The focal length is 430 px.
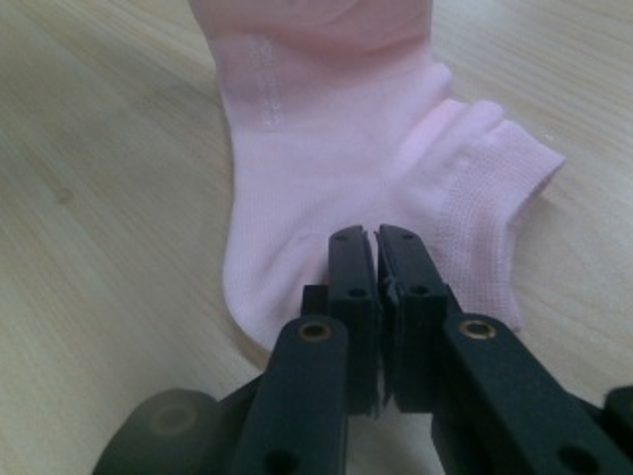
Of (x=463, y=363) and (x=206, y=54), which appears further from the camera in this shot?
(x=206, y=54)

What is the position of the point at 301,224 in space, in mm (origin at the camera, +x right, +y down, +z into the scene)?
(-4, -3, 109)

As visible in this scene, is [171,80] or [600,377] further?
[171,80]

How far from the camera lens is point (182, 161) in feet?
0.47

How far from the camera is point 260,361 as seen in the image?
100 mm

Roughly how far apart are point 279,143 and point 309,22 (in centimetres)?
4.9

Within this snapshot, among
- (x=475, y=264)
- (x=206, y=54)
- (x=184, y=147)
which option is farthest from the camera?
(x=206, y=54)

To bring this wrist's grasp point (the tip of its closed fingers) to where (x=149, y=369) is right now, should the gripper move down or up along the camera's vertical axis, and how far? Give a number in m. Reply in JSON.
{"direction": "down", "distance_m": 0.026}

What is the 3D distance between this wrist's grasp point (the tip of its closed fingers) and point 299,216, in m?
0.02

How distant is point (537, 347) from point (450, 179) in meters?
0.05

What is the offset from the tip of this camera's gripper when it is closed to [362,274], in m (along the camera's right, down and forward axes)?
(-0.005, 0.000, -0.035)

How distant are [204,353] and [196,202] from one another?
0.05m

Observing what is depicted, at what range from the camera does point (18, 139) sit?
153 millimetres

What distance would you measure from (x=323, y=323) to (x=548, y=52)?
0.17 m

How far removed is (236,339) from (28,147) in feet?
0.35

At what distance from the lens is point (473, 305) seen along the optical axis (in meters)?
0.09

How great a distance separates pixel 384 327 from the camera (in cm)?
7.5

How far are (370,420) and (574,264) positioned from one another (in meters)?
0.07

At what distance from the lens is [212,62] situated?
6.81 inches

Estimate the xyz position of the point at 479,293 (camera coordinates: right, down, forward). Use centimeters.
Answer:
(3.6, 1.2, 9.4)

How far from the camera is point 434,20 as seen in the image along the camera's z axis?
0.19m

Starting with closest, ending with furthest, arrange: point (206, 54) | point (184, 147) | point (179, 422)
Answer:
point (179, 422)
point (184, 147)
point (206, 54)

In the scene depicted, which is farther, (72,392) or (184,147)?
(184,147)

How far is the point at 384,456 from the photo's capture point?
0.10 metres

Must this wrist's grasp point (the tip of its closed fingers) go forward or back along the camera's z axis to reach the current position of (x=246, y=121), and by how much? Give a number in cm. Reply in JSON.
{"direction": "forward", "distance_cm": 3.3}

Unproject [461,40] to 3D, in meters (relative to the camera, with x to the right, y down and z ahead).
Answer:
(0.062, -0.083, 0.179)

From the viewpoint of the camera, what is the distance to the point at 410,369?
2.75 inches
